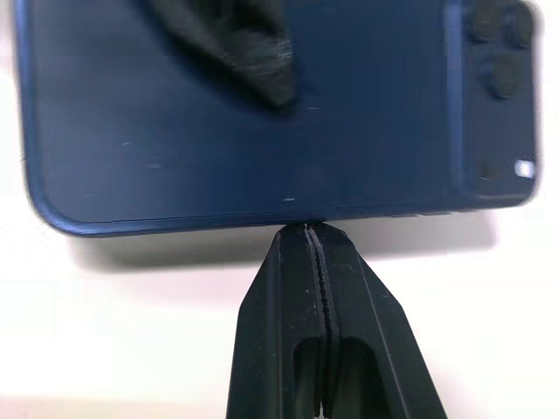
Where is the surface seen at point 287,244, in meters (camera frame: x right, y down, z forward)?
(0.003, 0.008, 0.078)

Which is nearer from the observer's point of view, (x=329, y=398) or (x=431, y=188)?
(x=329, y=398)

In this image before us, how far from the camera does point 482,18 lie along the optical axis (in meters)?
0.108

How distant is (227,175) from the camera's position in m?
0.091

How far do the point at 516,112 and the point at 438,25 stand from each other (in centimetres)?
4.0

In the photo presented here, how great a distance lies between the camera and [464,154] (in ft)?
0.355

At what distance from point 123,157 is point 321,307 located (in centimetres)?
6.3

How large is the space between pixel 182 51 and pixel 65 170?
44 millimetres

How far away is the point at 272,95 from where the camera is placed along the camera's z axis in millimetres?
92

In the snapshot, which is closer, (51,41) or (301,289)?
(301,289)

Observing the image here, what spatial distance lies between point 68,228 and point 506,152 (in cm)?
13.5

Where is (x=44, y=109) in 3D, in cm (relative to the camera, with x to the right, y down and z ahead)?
(-6.0, -2.6, 8.9)

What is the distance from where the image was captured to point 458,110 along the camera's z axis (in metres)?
0.108

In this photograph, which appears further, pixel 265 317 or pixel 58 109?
pixel 58 109

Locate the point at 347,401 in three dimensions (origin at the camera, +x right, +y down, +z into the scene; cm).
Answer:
(1.2, 3.3, 5.8)

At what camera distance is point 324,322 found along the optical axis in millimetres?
59

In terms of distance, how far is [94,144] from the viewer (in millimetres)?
89

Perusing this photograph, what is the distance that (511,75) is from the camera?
0.112 meters

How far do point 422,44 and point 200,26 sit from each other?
0.218ft

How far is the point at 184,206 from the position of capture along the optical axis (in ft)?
0.295

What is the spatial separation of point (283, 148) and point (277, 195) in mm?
13
